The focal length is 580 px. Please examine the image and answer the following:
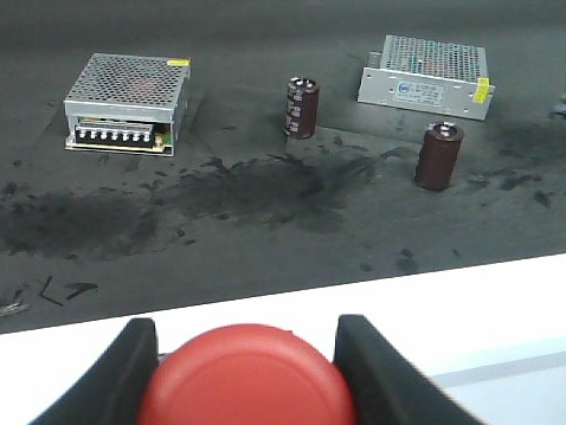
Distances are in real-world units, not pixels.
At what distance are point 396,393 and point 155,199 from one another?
398 millimetres

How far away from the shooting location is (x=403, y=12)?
862 mm

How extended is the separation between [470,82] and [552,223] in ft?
0.589

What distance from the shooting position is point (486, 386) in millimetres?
374

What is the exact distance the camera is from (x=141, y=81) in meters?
0.546

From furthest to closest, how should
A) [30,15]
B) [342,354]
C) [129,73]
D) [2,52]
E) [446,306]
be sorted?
[30,15]
[2,52]
[129,73]
[446,306]
[342,354]

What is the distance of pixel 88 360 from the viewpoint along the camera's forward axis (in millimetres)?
316

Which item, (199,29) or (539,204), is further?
(199,29)

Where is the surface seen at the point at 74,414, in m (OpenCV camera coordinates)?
(-0.029, 0.028, 0.079)

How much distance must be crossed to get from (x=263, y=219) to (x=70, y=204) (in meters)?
0.153

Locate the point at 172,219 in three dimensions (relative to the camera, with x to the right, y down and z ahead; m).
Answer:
(-0.085, 0.006, 0.447)

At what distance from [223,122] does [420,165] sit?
0.639 feet

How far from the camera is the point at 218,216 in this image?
0.455m

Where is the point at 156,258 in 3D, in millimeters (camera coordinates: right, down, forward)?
(-89, 33, 411)

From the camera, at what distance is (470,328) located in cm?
35.8

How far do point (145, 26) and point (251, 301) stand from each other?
1.720 feet

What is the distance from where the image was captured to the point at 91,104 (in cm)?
50.2

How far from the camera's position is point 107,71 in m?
0.557

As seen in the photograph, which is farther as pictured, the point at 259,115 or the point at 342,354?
the point at 259,115

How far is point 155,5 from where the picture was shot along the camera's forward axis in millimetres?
821

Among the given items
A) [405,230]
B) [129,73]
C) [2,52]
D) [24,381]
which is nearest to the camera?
[24,381]

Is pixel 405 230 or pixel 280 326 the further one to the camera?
pixel 405 230

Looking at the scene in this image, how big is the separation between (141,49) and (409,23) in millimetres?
374
